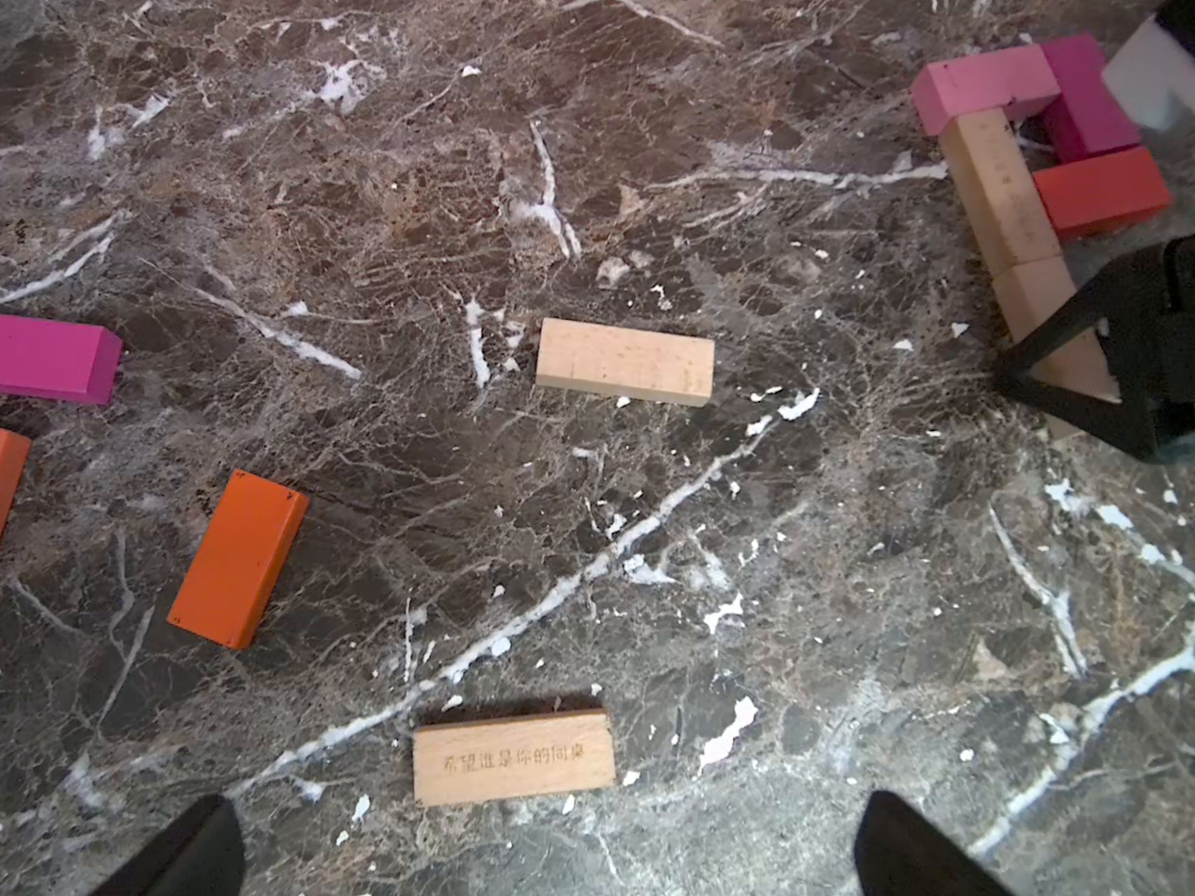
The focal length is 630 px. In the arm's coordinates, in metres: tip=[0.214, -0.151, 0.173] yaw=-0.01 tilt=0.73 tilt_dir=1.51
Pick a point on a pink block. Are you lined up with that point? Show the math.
Pink block: pixel (983, 88)
Going straight down, the gripper lands at: (522, 718)
Gap right in the picture ≈ 0.221 m
Gap up in the picture ≈ 0.267 m
Picture right, in the arm's axes = (cos(yaw), sin(yaw)) = (cos(-0.01), sin(-0.01)) = (1.000, -0.010)
Picture up, in the arm's axes = (-sin(yaw), cos(yaw)) = (0.010, 1.000)
Move = gap right × picture right + gap up × picture up = 0.221 × (1.000, -0.010) + 0.267 × (0.010, 1.000) = (0.224, 0.265) m
New position = tip + move = (0.214, -0.151) + (0.224, 0.265) = (0.438, 0.114) m
Distance to move = √(0.224² + 0.265²) = 0.347 m
Lined up (within 0.02 m)? 0.347 ≥ 0.02, so no
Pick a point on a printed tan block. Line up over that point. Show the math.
Printed tan block: pixel (513, 758)
Going straight down, the gripper lands at: (522, 718)
Gap right in the picture ≈ -0.003 m
Gap up in the picture ≈ -0.013 m
Picture right, in the arm's axes = (cos(yaw), sin(yaw)) = (cos(-0.01), sin(-0.01)) = (1.000, -0.010)
Picture up, in the arm's axes = (-sin(yaw), cos(yaw)) = (0.010, 1.000)
Move = gap right × picture right + gap up × picture up = -0.003 × (1.000, -0.010) + (-0.013) × (0.010, 1.000) = (-0.003, -0.013) m
New position = tip + move = (0.214, -0.151) + (-0.003, -0.013) = (0.211, -0.164) m
Distance to move = √((-0.003)² + (-0.013)²) = 0.013 m
Lined up to begin with (within 0.02 m)? 0.013 < 0.02, so yes
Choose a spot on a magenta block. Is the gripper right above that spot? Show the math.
Magenta block: pixel (32, 357)
Going straight down, the gripper lands at: (522, 718)
Gap right in the picture ≈ -0.204 m
Gap up in the picture ≈ 0.133 m
Picture right, in the arm's axes = (cos(yaw), sin(yaw)) = (cos(-0.01), sin(-0.01)) = (1.000, -0.010)
Picture up, in the arm's axes = (-sin(yaw), cos(yaw)) = (0.010, 1.000)
Move = gap right × picture right + gap up × picture up = -0.204 × (1.000, -0.010) + 0.133 × (0.010, 1.000) = (-0.203, 0.135) m
New position = tip + move = (0.214, -0.151) + (-0.203, 0.135) = (0.011, -0.016) m
Distance to move = √((-0.203)² + 0.135²) = 0.244 m
Lined up (within 0.02 m)? 0.244 ≥ 0.02, so no
